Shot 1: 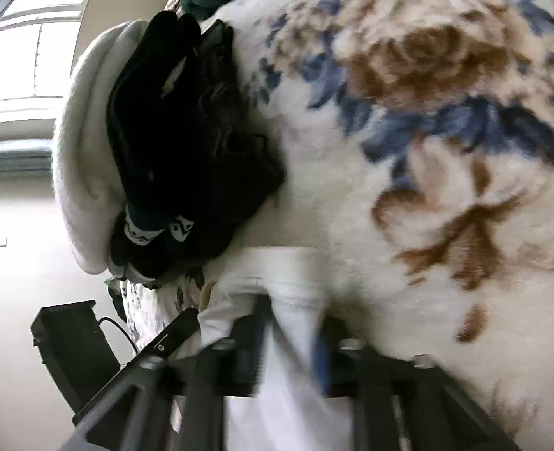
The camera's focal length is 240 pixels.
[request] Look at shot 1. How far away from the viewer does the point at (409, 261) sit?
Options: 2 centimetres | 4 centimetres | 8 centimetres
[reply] 8 centimetres
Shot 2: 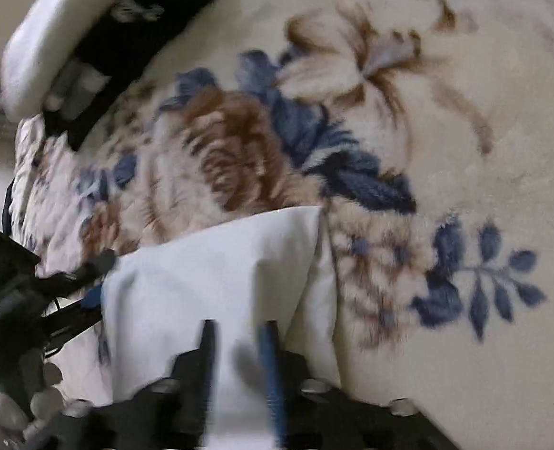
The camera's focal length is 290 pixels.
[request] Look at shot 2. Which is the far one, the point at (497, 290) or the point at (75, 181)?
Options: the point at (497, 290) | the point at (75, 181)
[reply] the point at (75, 181)
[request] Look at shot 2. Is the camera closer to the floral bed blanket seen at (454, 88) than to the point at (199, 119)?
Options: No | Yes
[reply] Yes
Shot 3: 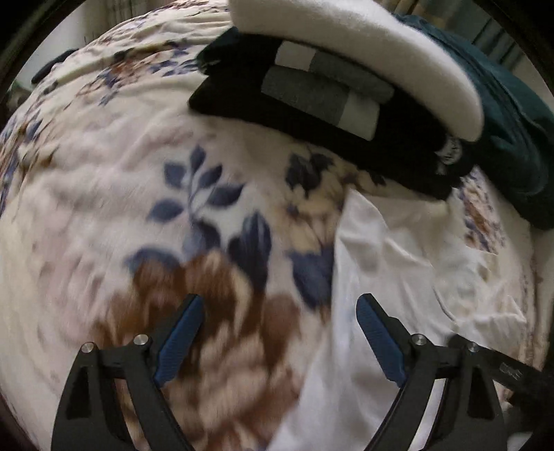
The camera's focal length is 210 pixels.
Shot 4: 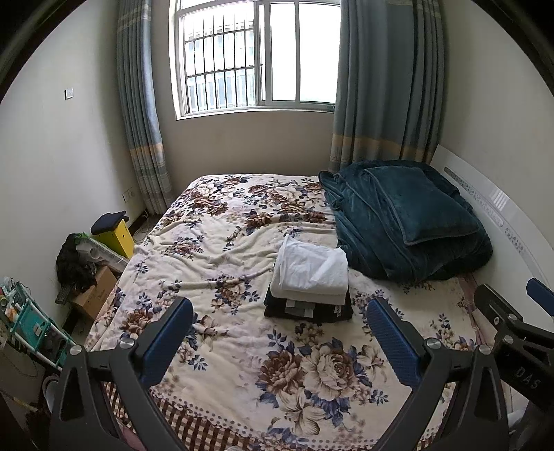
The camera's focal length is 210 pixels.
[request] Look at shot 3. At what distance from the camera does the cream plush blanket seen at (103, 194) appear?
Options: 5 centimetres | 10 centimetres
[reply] 10 centimetres
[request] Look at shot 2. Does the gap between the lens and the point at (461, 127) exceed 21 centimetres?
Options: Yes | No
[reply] No
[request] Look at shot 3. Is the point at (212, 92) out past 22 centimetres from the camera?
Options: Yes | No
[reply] No
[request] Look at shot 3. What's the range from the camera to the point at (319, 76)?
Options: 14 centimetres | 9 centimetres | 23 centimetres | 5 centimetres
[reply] 14 centimetres
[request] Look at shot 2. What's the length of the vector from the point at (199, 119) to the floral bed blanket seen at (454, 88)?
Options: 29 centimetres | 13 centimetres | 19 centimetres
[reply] 19 centimetres
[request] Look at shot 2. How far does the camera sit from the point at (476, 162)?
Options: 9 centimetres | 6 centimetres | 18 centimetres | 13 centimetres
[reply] 13 centimetres
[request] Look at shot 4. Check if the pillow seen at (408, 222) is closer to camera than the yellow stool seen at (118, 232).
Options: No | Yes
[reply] Yes
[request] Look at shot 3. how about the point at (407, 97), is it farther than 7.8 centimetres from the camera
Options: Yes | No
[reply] Yes
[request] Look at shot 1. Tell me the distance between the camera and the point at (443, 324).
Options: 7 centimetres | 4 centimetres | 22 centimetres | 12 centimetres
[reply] 7 centimetres
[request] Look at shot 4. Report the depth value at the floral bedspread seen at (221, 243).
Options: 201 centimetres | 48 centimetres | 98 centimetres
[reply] 98 centimetres
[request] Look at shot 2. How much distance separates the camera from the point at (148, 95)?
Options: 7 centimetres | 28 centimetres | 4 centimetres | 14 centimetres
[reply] 28 centimetres
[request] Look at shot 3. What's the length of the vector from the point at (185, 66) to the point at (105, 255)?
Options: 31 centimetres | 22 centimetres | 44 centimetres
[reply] 22 centimetres
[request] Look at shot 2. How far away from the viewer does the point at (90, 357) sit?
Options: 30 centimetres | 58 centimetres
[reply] 30 centimetres
